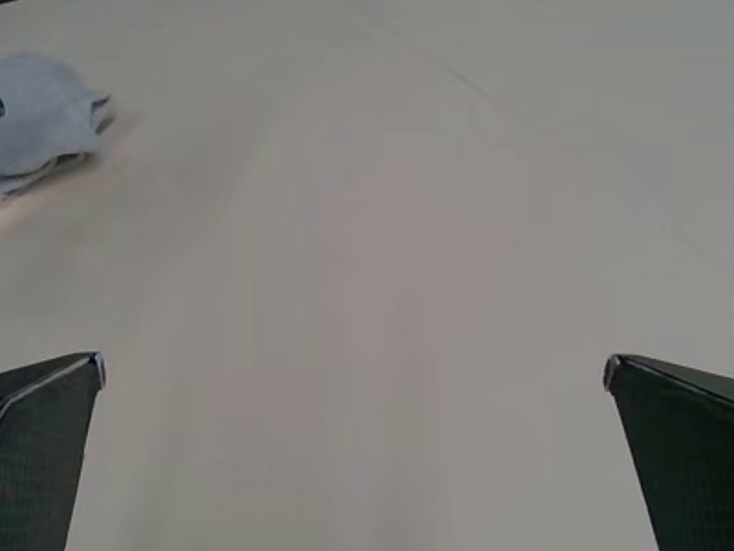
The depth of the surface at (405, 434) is 10.1 in.
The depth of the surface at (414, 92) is 18.0 in.
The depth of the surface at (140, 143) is 17.1 in.
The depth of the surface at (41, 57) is 20.0 in.
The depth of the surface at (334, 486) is 9.6 in.
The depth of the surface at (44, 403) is 3.1 in.
